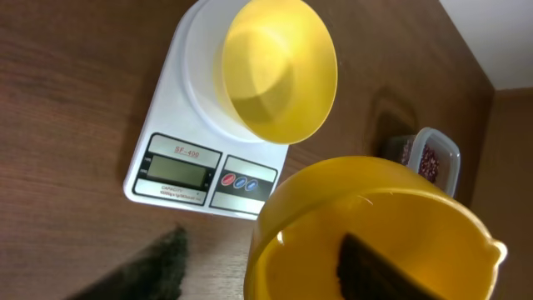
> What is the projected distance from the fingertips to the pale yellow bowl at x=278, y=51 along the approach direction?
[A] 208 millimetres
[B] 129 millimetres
A
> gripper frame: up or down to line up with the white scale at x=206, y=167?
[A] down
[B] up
A
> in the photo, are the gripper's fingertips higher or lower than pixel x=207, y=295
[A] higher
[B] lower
A
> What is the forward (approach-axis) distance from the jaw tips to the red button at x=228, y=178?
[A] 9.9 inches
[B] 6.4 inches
B
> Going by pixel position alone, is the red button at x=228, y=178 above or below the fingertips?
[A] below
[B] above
B
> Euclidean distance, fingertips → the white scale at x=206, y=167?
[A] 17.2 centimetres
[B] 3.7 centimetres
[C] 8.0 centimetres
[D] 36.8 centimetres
A
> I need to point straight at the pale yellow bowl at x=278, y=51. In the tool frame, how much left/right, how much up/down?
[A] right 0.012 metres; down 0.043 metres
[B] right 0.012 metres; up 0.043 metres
B
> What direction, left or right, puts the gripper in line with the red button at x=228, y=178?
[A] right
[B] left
B
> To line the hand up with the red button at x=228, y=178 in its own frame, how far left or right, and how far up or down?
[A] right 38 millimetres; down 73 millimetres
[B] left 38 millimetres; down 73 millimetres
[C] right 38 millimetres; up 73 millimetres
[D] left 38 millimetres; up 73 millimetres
B
